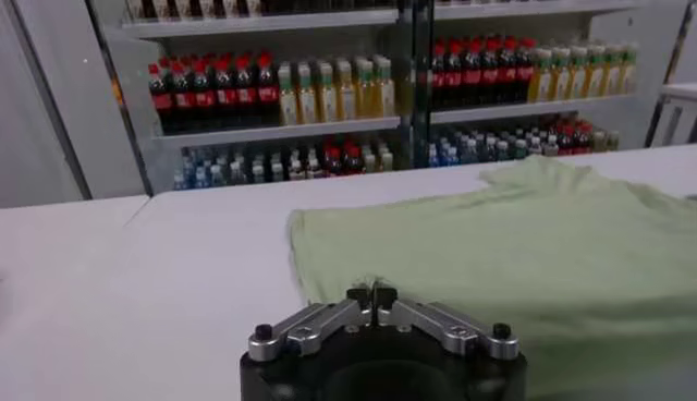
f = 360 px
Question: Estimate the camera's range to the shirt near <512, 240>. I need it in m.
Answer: 0.458

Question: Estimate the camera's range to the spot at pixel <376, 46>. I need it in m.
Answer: 1.507

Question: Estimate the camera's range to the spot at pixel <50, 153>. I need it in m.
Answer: 1.846

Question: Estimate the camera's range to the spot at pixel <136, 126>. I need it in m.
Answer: 1.188

